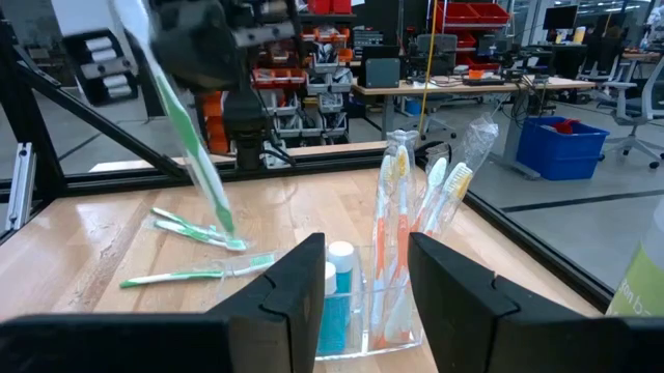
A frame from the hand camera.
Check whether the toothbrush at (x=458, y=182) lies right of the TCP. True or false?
True.
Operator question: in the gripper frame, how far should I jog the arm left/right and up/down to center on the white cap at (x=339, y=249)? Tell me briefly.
Go 0.7 cm to the left and 10.4 cm down.
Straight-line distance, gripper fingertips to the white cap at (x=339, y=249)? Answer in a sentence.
Measured at the fingertips, my distance to the white cap at (x=339, y=249) is 20.0 cm.
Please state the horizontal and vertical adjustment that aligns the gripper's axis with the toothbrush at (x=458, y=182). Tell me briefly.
Go 9.6 cm to the right and 4.3 cm down.
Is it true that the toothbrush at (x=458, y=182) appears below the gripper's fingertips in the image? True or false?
False.
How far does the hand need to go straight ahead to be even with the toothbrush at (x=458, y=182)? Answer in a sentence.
The along-axis distance from the fingertips to the toothbrush at (x=458, y=182) works out to 18.0 cm.
